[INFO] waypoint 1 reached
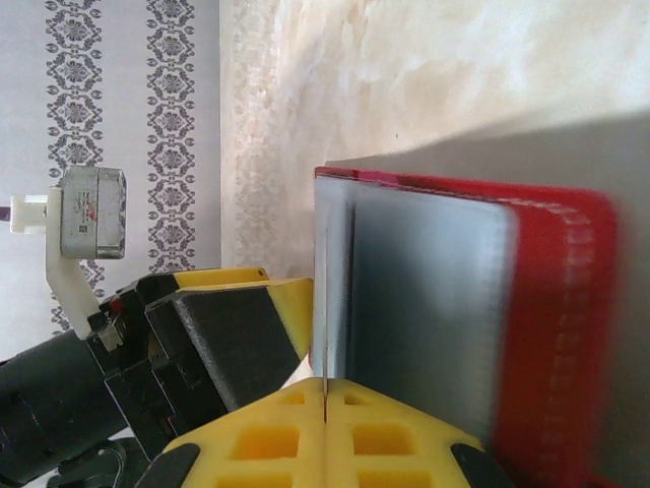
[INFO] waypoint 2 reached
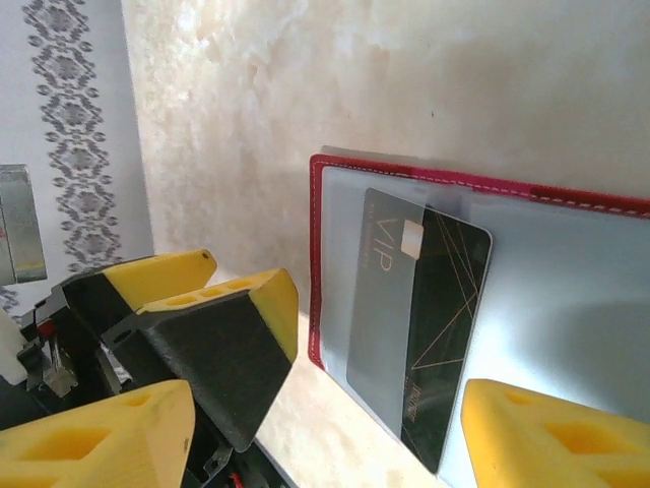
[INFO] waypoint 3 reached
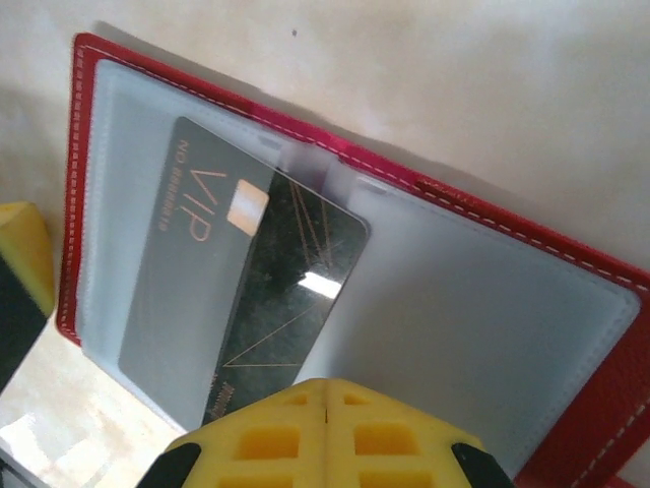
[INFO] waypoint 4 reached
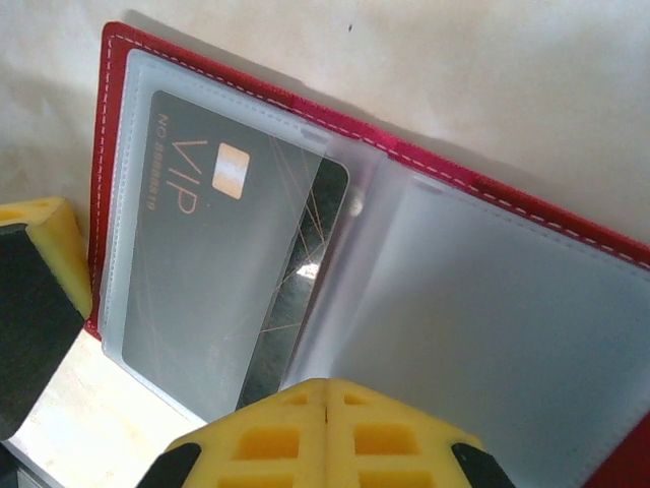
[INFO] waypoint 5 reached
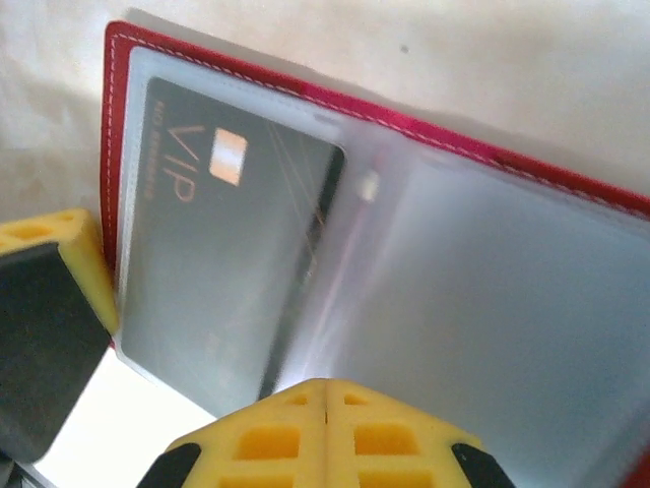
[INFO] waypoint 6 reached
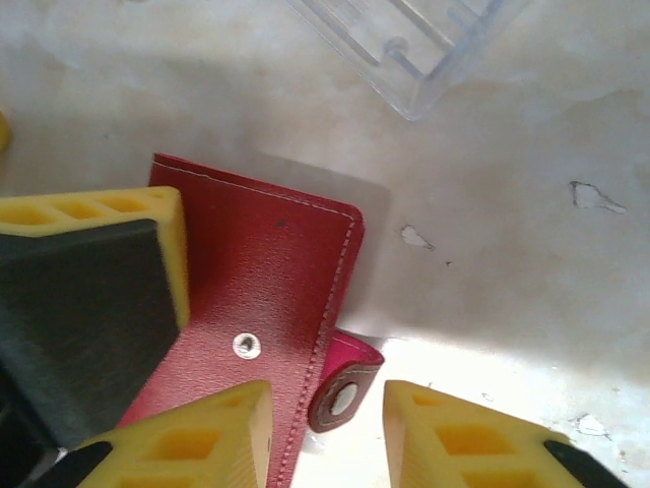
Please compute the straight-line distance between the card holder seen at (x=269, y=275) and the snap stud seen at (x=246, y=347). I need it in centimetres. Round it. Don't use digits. Three centimetres.
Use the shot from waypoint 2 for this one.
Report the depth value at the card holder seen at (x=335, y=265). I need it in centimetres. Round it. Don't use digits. Seventeen centimetres.
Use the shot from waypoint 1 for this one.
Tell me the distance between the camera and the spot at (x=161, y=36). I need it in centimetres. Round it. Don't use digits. Sixty-two centimetres.
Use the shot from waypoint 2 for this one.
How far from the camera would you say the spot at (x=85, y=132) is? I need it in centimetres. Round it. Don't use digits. Fifty-four centimetres.
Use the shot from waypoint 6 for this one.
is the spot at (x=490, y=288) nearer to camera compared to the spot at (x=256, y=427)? No.
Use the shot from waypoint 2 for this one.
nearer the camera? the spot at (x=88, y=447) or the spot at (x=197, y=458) The spot at (x=88, y=447).
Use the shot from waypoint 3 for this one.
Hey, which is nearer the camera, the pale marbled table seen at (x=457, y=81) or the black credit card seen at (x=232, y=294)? The pale marbled table.
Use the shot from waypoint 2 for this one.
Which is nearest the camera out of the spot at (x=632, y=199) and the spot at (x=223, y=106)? The spot at (x=632, y=199).
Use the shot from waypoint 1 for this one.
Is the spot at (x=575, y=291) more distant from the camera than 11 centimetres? No.
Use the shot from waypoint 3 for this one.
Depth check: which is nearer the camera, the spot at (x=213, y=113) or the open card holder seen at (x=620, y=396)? The open card holder seen at (x=620, y=396).
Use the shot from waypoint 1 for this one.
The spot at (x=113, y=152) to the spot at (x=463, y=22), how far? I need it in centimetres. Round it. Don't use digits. Sixty-one centimetres.
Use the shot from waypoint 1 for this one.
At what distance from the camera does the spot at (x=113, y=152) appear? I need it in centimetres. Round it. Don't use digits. Sixty centimetres.
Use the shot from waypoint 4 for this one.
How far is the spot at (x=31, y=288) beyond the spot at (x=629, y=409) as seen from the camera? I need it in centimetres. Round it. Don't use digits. Three centimetres.
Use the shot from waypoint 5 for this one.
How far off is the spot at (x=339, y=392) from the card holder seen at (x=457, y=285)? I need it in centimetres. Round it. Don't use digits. Three centimetres.
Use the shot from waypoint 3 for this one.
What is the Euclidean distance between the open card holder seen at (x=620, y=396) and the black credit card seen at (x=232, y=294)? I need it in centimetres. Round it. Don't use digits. Nine centimetres.
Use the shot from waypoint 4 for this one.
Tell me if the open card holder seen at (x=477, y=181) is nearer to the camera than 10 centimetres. Yes.
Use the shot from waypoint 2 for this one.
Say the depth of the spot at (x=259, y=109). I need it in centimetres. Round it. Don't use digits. Twenty-three centimetres.
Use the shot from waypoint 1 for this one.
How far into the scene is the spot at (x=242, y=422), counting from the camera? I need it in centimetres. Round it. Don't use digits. Seven centimetres.
